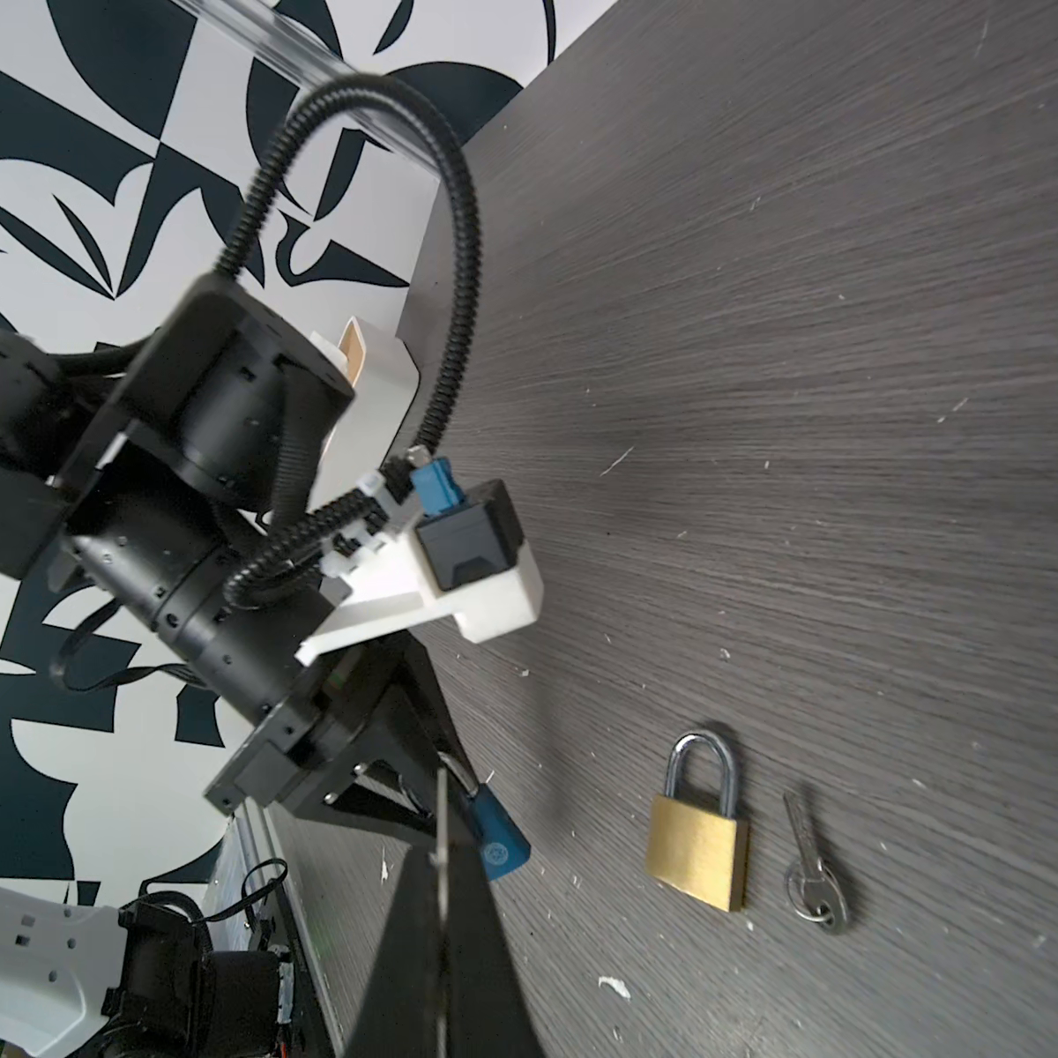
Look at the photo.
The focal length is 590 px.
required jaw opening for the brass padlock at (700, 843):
0.034 meters
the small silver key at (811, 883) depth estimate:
0.178 meters
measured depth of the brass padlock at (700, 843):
0.204 meters
